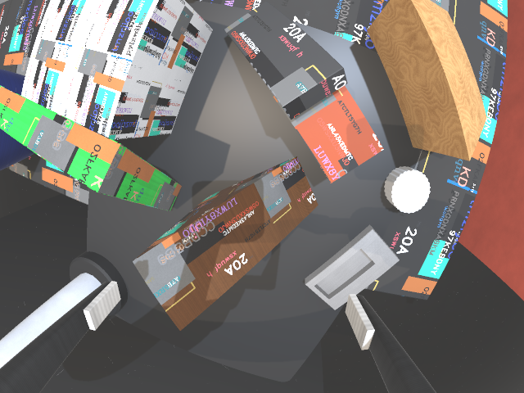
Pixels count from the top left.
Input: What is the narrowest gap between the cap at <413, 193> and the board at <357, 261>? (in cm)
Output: 3cm
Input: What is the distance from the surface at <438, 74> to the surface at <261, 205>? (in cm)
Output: 15cm
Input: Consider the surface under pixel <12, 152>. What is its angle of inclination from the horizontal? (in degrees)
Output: 82°
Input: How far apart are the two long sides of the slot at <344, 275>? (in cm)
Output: 2cm
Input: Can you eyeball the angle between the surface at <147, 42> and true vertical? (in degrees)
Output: 0°
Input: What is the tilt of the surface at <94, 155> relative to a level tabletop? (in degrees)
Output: 25°
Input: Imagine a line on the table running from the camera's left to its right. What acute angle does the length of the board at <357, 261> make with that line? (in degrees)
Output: 46°
